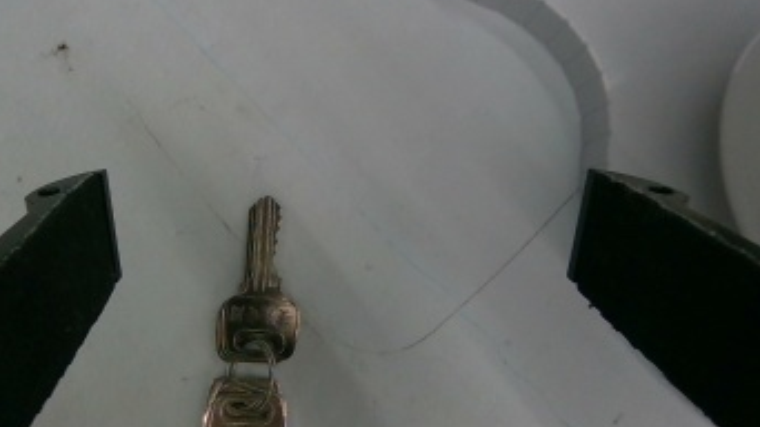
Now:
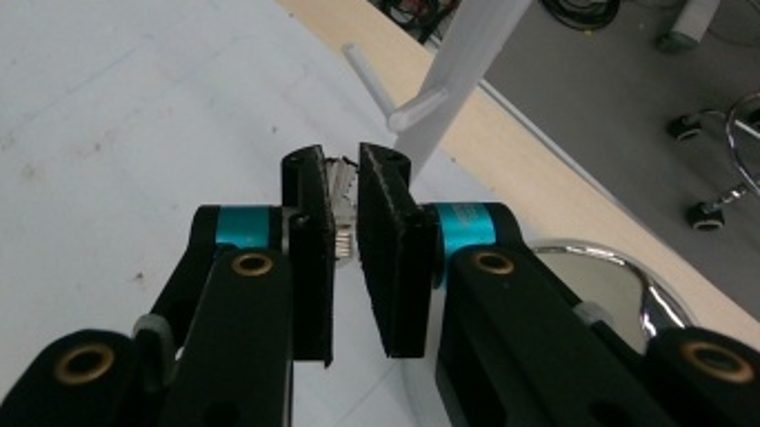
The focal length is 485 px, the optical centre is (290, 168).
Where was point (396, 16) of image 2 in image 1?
out of view
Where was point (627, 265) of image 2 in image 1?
out of view
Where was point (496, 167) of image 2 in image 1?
out of view
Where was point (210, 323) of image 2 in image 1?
on the gripper
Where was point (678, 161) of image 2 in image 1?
out of view
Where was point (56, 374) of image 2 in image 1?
on the gripper
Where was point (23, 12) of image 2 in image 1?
out of view
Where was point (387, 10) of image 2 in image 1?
out of view
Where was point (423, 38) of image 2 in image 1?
out of view
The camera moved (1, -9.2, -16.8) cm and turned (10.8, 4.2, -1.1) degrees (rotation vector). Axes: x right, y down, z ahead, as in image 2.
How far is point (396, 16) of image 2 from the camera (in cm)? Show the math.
In image 1: out of view, so can't triangulate
Depth by eye ≈ 130.2 cm
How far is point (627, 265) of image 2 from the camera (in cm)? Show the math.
In image 1: out of view, so can't triangulate
Depth by eye ≈ 25.3 cm
